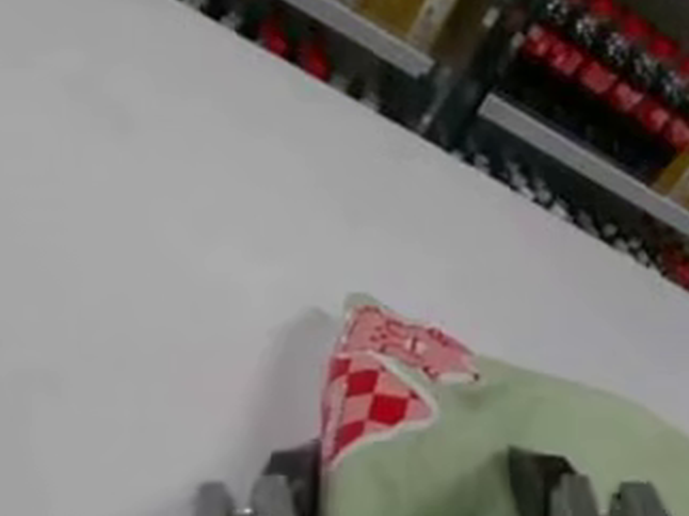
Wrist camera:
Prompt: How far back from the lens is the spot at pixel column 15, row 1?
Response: 39.9 centimeters.

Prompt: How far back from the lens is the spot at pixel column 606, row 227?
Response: 158.6 centimeters.

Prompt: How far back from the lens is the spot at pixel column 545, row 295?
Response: 46.8 centimeters.

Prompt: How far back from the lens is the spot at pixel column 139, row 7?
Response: 48.3 centimeters.

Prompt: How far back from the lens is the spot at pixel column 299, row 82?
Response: 53.2 centimeters.

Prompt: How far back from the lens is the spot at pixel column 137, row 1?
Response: 48.8 centimeters.

